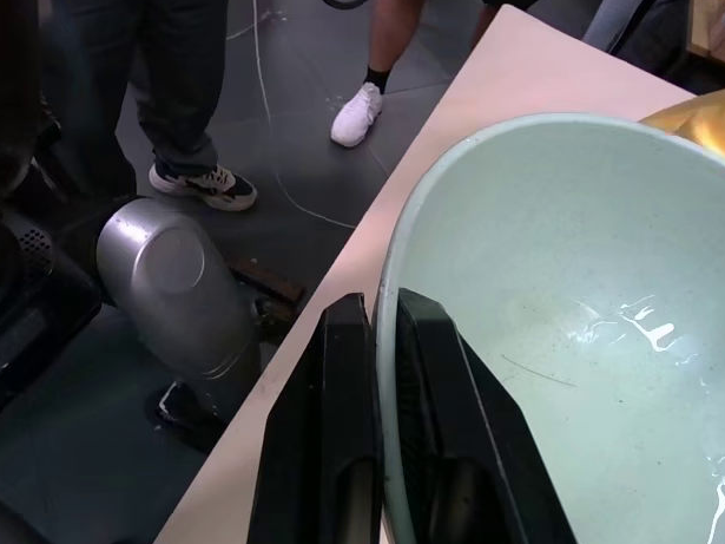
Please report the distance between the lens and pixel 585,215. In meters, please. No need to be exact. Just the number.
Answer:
0.13
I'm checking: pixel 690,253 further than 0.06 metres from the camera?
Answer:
Yes.
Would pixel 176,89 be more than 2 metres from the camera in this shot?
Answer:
No.
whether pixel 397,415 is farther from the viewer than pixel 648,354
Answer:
No.
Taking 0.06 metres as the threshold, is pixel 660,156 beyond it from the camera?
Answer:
Yes.
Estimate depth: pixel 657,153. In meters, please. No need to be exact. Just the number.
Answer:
0.12
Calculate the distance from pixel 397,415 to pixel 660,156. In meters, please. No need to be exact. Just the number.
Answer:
0.10
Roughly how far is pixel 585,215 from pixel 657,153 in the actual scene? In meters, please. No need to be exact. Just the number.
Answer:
0.02
